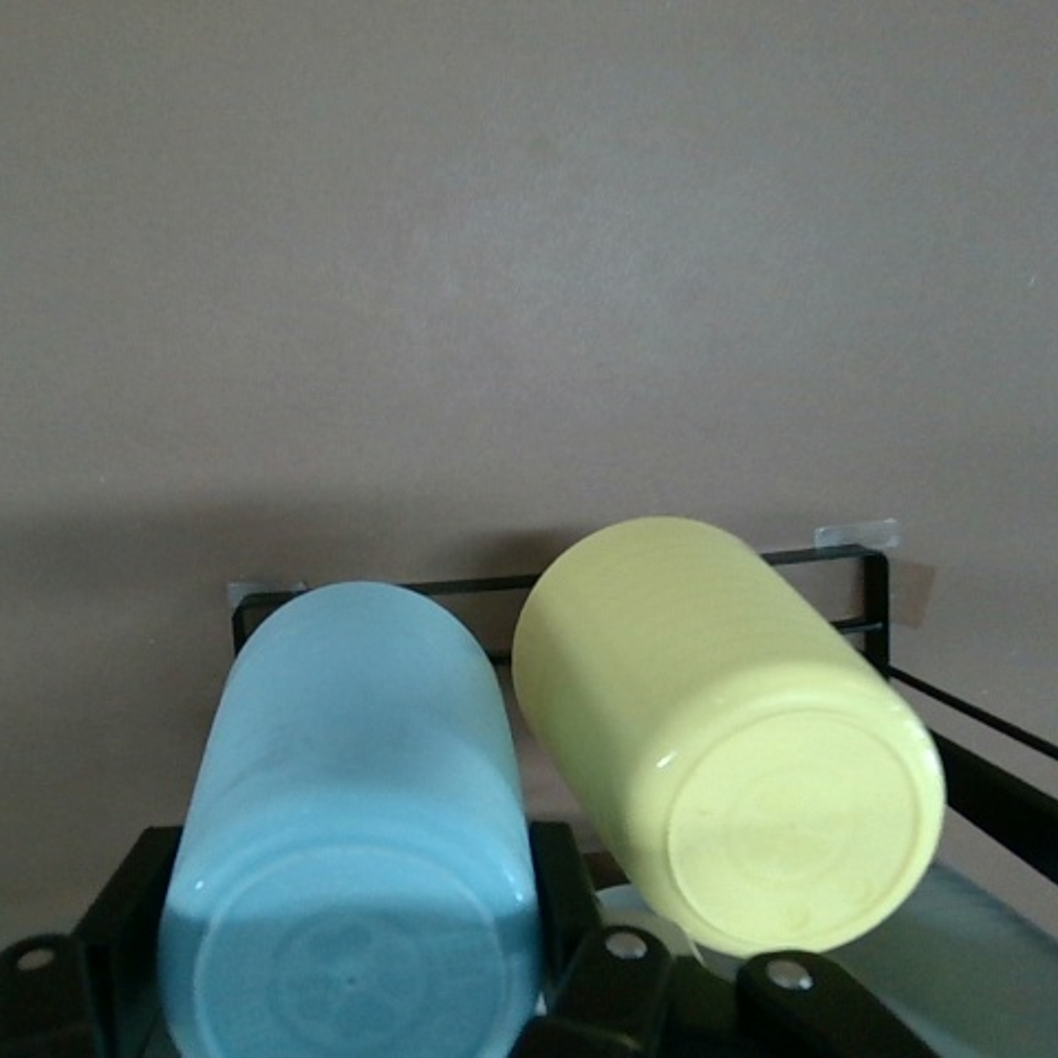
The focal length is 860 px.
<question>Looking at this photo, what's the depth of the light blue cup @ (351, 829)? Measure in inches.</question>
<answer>4.7 in</answer>
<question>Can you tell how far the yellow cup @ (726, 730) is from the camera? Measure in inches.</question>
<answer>5.5 in</answer>
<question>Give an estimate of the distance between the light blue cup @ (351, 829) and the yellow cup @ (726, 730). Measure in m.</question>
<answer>0.064 m</answer>
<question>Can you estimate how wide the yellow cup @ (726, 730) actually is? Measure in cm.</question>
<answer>5.8 cm</answer>
